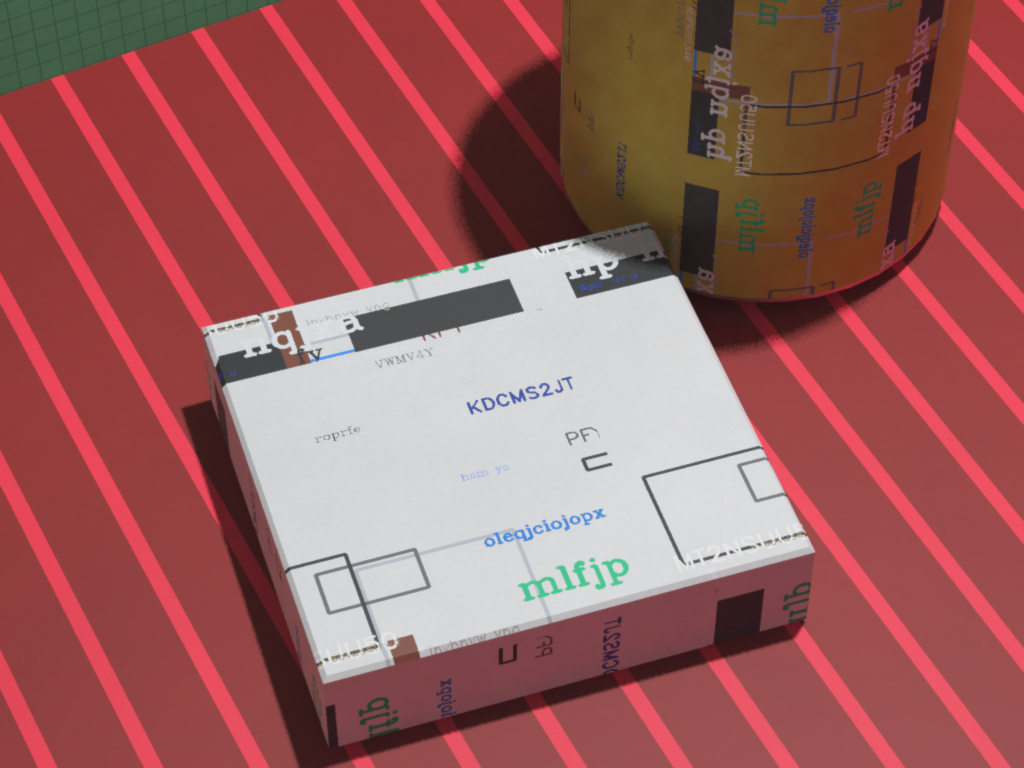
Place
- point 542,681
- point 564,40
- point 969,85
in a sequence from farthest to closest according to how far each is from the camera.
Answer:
point 969,85 → point 564,40 → point 542,681

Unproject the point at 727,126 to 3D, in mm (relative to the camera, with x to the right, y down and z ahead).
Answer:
(37, -44, 474)

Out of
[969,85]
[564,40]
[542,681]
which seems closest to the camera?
[542,681]

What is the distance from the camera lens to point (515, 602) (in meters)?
0.442

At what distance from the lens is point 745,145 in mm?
477

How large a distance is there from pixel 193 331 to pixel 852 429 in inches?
4.78

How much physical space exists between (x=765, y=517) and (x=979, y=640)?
0.141 feet

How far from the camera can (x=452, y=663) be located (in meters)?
0.440

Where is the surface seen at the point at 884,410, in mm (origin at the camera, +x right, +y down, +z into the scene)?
(67, 5, 495)

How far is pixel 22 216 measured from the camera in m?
0.526

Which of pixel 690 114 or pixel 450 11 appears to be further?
pixel 450 11

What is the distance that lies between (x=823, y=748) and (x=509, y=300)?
0.319ft

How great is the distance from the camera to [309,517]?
45.3cm

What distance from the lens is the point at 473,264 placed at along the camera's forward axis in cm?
49.0

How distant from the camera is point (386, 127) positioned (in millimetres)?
542

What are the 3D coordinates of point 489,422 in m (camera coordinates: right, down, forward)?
(-0.004, 0.007, 0.466)

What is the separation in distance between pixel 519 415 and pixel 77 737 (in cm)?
9.1

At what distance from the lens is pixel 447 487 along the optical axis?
1.500ft

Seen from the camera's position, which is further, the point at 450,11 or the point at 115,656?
the point at 450,11

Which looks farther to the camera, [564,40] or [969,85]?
[969,85]

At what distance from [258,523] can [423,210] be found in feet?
0.282

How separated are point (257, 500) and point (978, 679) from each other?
12.3 cm

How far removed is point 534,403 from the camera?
469 millimetres
